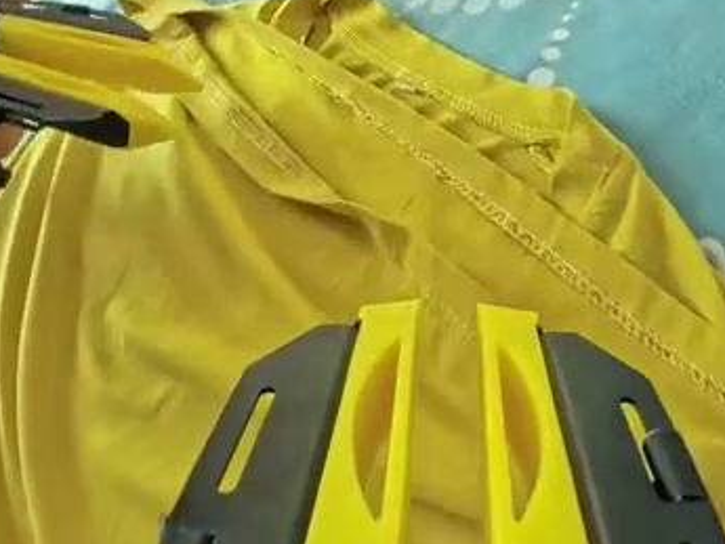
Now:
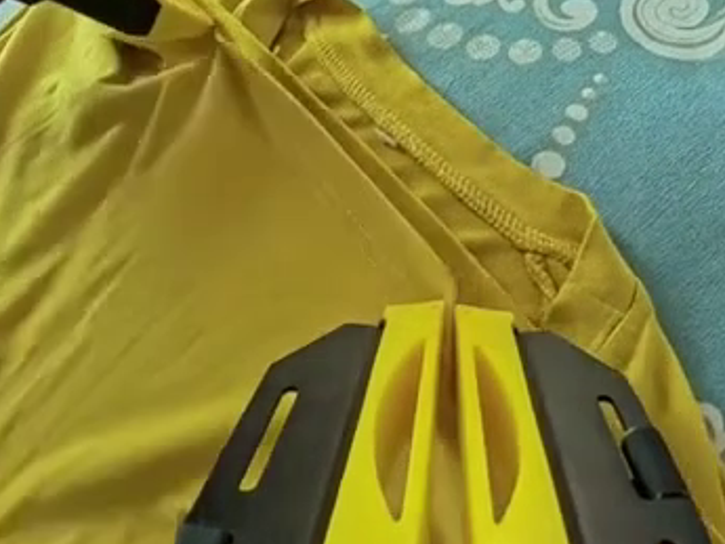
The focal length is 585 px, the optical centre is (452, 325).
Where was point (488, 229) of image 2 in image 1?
[496, 136]
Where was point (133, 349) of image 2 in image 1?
[220, 286]
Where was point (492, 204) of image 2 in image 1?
[497, 117]
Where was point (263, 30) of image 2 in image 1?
[297, 30]
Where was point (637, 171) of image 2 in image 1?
[617, 67]
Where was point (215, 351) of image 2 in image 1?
[285, 271]
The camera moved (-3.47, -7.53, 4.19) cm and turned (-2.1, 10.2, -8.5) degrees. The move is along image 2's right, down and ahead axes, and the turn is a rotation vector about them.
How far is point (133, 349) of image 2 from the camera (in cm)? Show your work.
Match in image 1: (220, 286)
Lens distortion: too large to triangulate
Estimated depth ~ 27.8 cm
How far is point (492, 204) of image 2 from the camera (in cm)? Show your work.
Match in image 1: (497, 117)
Lens distortion: too large to triangulate
Estimated depth ~ 29.4 cm
